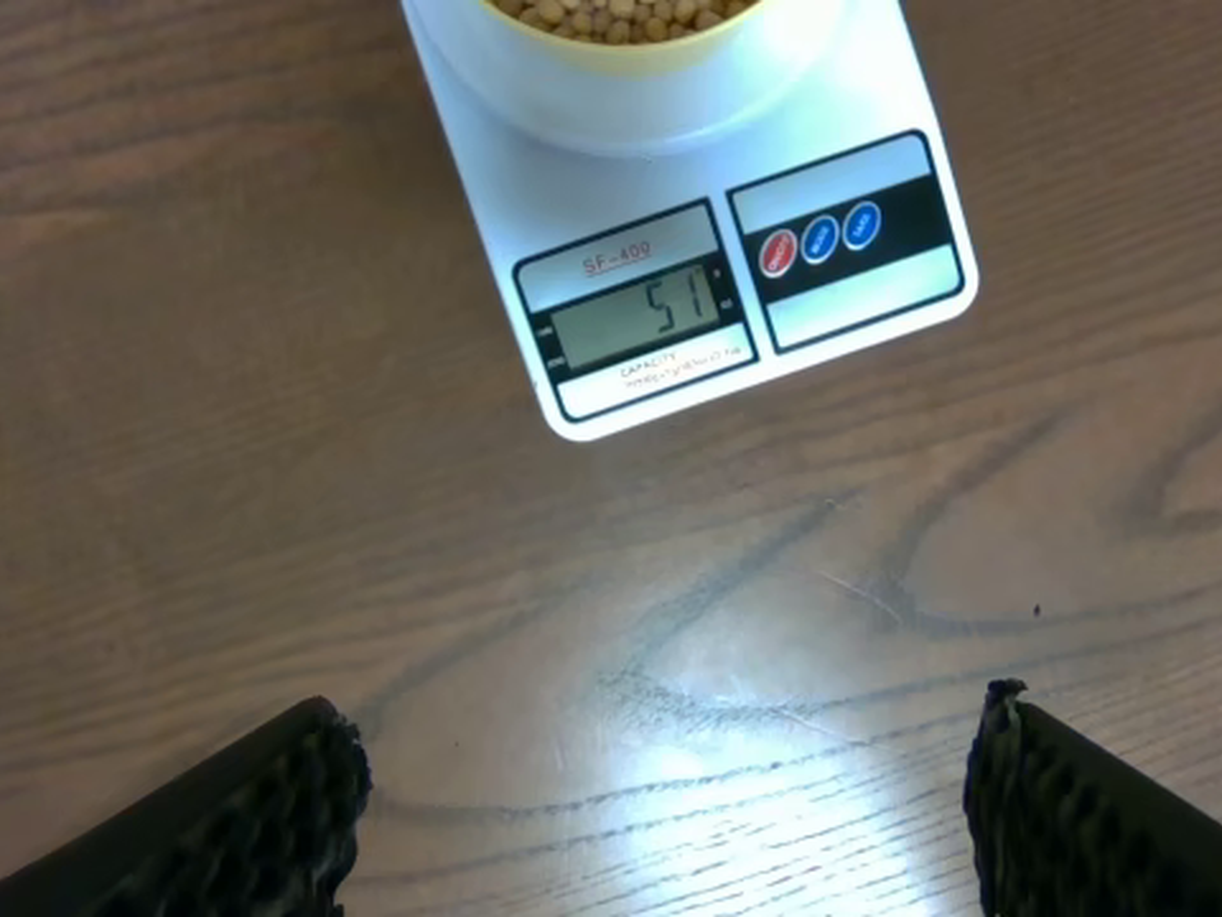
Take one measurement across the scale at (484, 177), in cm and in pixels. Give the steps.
Actual span ≈ 15.0 cm
Edges: (479, 227), (923, 79)
Span in pixels = √((923 - 479)² + (227 - 79)²) = 468 px
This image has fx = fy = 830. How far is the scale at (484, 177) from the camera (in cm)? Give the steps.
Distance from the camera = focal length · actual span / span in pixels = 830 · 15.0 / 468 = 26.6 cm
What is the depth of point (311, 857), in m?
0.090
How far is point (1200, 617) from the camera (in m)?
0.292
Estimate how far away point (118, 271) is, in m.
0.286
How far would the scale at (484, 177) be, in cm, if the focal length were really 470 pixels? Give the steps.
Distance from the camera = focal length · actual span / span in pixels = 470 · 15.0 / 468 = 15.1 cm
